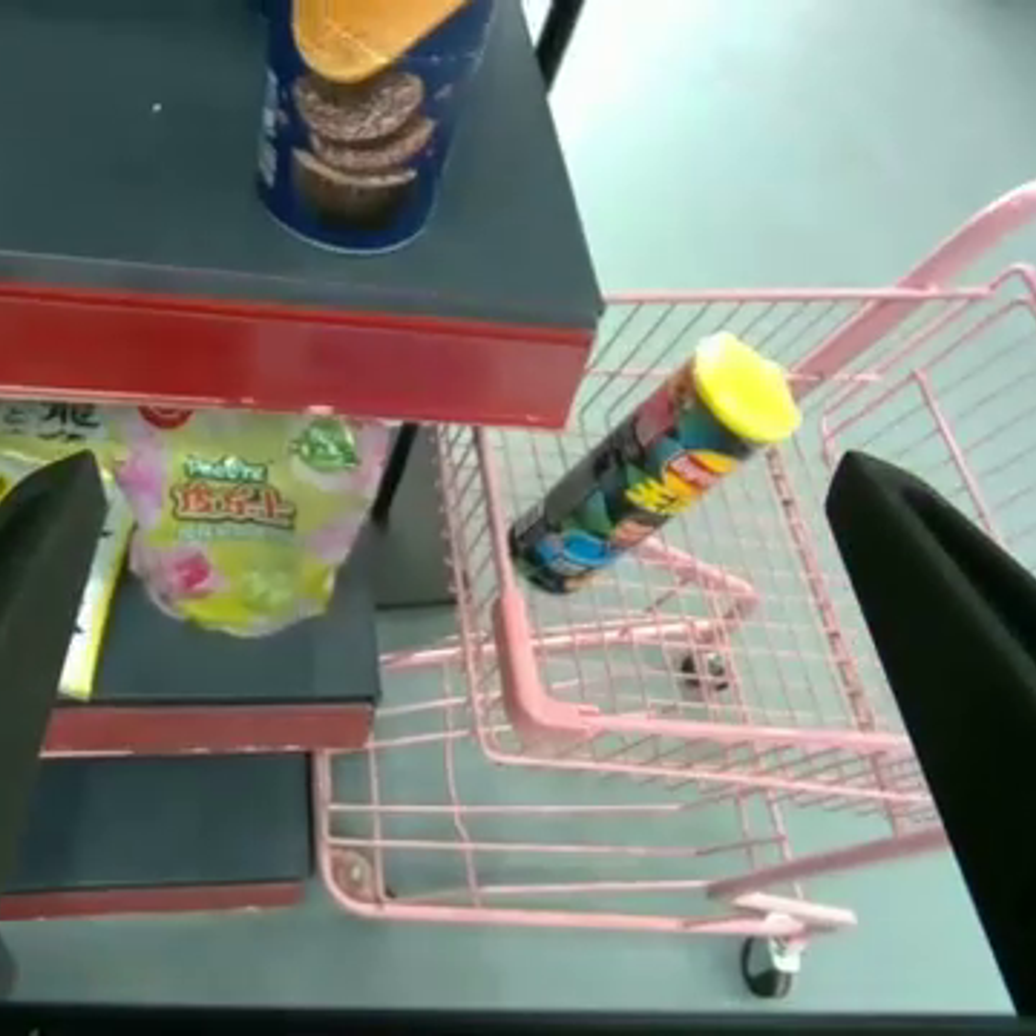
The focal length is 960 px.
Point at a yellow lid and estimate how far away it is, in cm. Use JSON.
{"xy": [741, 378], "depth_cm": 52.3}
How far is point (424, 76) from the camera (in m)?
0.273
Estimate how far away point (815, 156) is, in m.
2.222
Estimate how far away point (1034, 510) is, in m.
1.707
